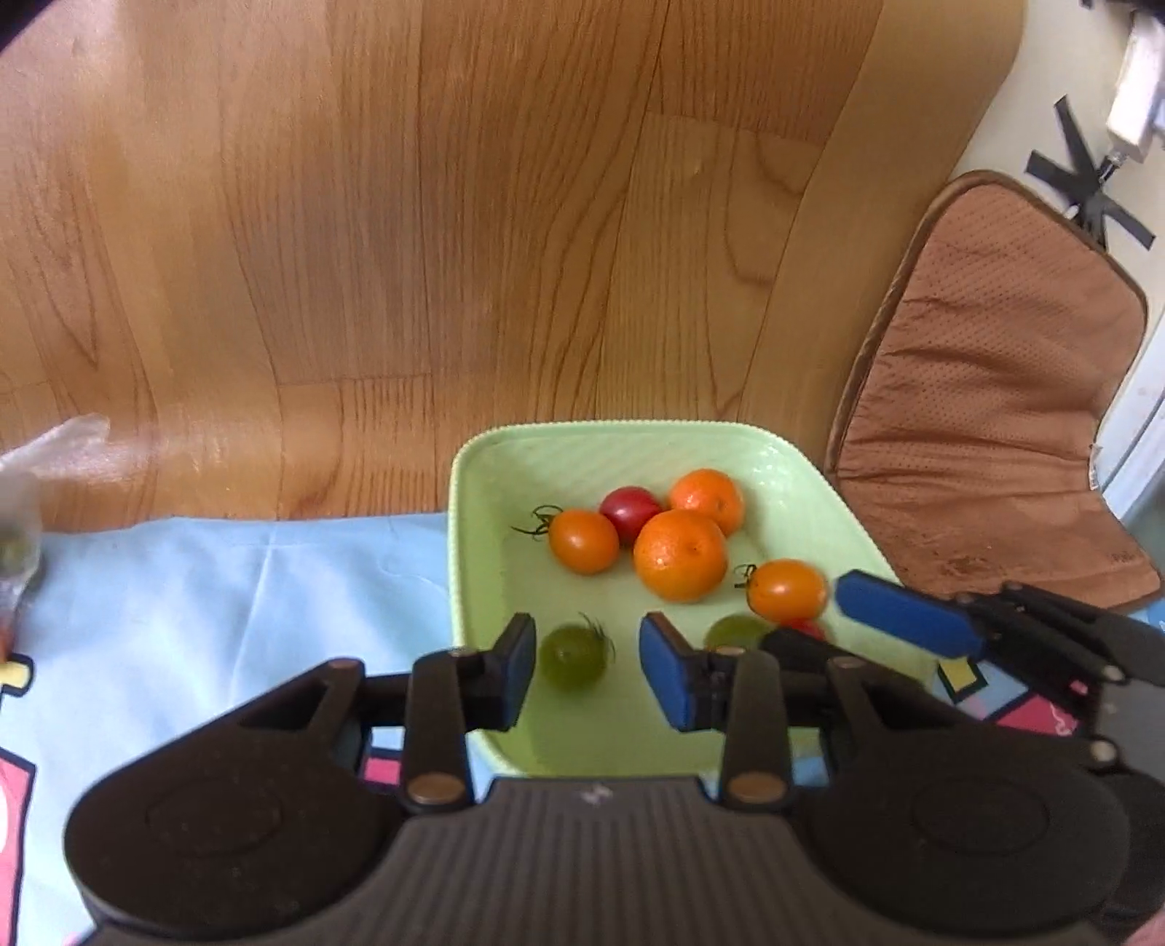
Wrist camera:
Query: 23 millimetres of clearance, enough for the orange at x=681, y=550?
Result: no
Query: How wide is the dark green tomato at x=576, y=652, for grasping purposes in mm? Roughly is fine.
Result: My estimate is 28 millimetres.
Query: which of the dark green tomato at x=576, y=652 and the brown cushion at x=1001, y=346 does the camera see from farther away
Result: Farther: the brown cushion
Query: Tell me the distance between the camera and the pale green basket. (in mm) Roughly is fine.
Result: The depth is 195 millimetres.
